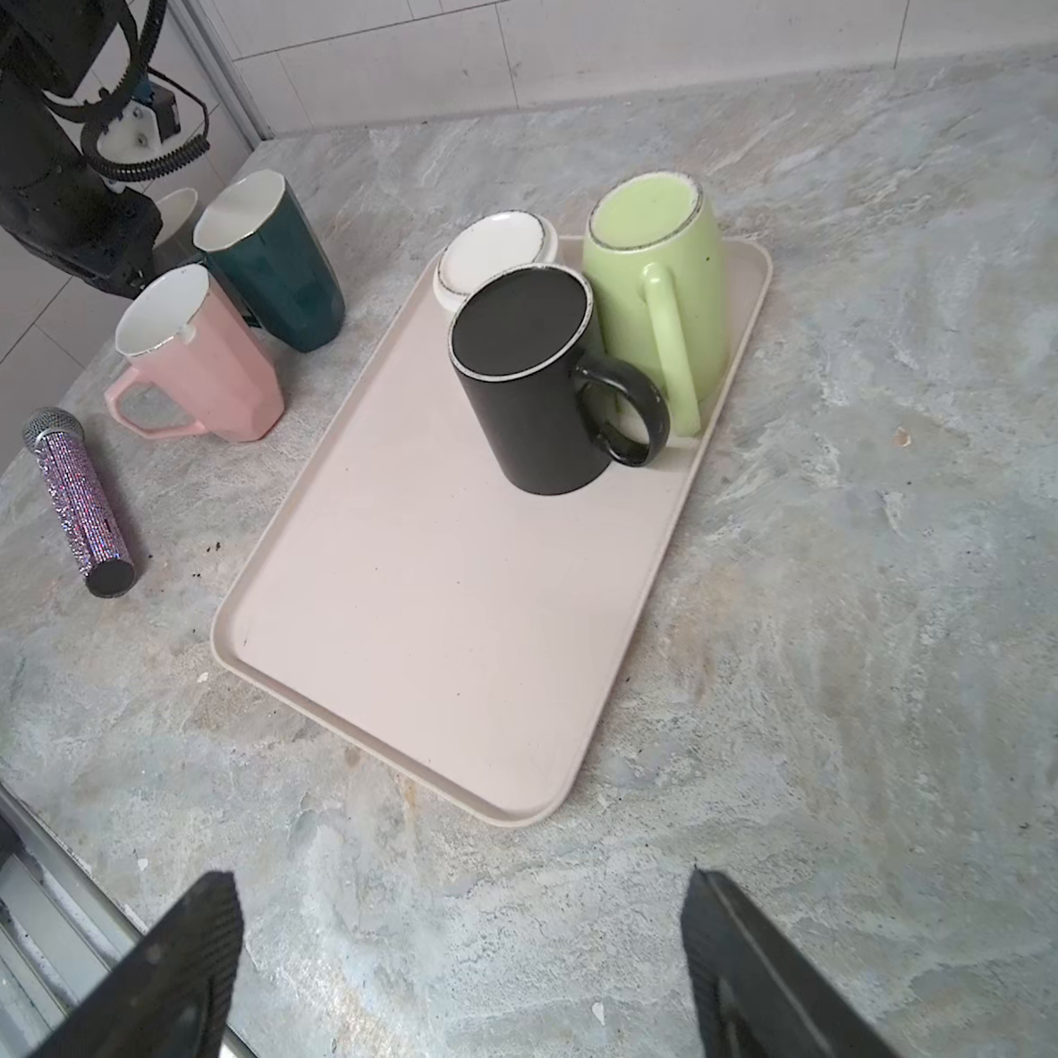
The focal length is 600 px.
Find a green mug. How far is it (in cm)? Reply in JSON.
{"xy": [651, 247], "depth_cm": 29.5}
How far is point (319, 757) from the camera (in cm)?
35.8
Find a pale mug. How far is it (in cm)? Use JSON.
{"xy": [186, 344], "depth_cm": 42.1}
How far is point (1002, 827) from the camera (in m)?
0.236
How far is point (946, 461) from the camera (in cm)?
30.5
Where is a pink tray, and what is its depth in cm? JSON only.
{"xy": [430, 608], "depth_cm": 37.3}
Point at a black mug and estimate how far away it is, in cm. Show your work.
Pixel: (526, 329)
Opposite edges: (476, 415), (604, 354)
Span in pixels = √((604 - 476)² + (415 - 354)²) = 142 px
Real span ≈ 7.4 cm
Distance from the camera = focal length · real span / span in pixels = 600 · 7.4 / 142 = 31.3 cm
